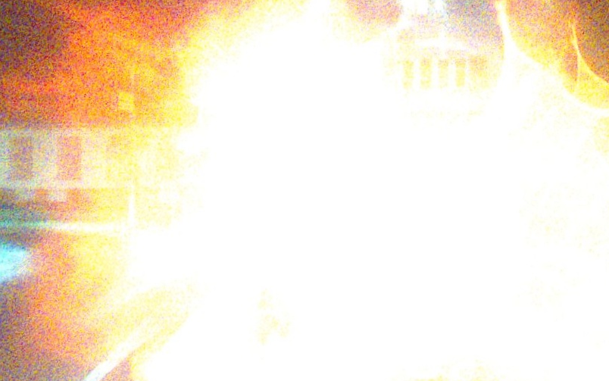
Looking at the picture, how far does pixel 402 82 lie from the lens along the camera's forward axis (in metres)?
53.3

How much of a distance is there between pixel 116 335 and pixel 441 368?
5.10 m

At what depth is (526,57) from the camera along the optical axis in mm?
30788

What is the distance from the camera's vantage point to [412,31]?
175 ft

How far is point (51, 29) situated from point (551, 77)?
49648mm

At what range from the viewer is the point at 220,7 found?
5496cm

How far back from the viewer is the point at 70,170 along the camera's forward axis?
181 feet

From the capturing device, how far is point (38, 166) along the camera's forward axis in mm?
55007

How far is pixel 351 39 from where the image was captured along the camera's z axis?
2121 inches

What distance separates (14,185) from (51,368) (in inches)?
1830

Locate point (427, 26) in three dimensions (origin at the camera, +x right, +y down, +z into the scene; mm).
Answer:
(5347, -6783, 53203)

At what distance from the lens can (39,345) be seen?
11.5 metres

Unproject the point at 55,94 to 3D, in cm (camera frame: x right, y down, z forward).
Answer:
(-1431, -526, 7057)

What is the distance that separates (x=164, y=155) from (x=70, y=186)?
4.55 meters

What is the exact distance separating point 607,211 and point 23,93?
5772 centimetres

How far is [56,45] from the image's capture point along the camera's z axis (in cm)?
7383

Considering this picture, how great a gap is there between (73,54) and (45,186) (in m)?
20.2

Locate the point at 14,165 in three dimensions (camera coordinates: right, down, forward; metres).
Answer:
(-13.14, -1.07, 55.51)
